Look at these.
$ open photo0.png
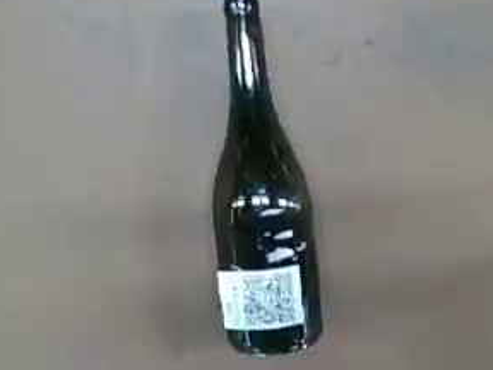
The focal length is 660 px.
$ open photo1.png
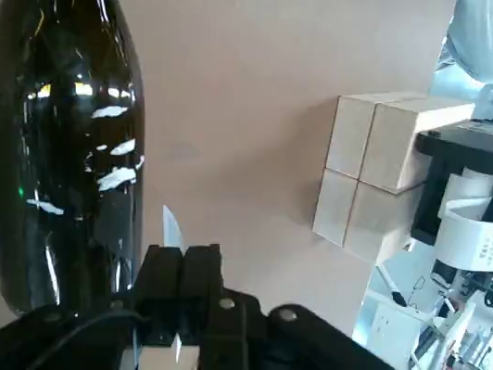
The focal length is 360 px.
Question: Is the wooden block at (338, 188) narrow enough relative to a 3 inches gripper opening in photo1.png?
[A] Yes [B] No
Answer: [A]

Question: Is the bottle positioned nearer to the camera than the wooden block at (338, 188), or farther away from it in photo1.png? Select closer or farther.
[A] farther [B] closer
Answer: [B]

